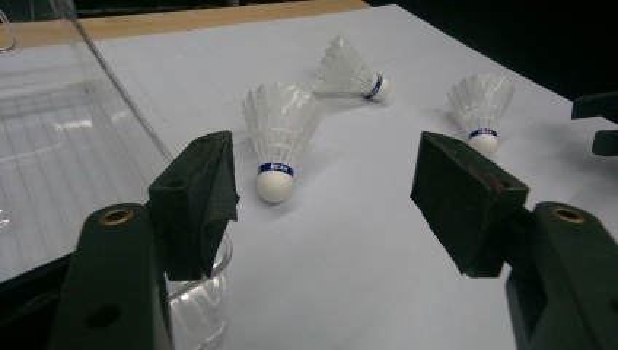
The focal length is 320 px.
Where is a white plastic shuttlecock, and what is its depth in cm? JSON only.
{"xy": [480, 96], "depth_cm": 31.1}
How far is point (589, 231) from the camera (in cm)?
6.7
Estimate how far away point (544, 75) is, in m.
0.51
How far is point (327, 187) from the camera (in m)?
0.25
